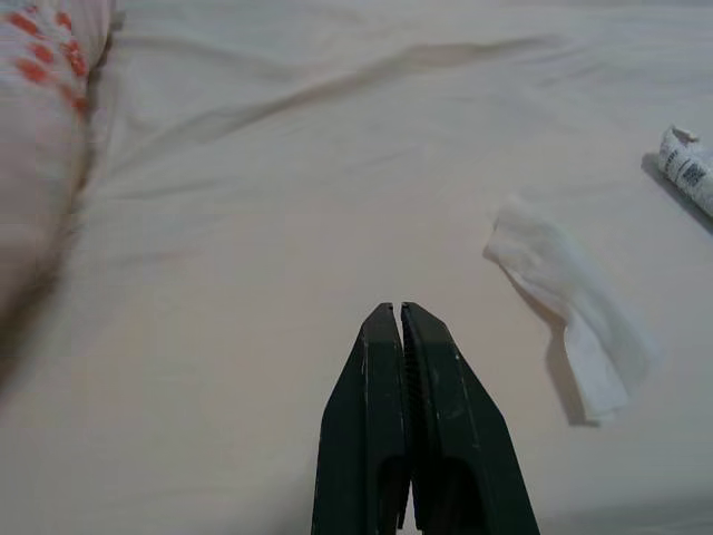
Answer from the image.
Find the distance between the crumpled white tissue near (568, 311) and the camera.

186 millimetres.

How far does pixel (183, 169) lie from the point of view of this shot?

292 millimetres.

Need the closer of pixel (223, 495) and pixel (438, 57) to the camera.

Pixel (223, 495).

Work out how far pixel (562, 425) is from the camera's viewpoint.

165 millimetres.

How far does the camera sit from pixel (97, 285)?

239 millimetres.

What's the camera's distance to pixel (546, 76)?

290 millimetres.

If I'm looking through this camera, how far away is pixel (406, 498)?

72 millimetres.

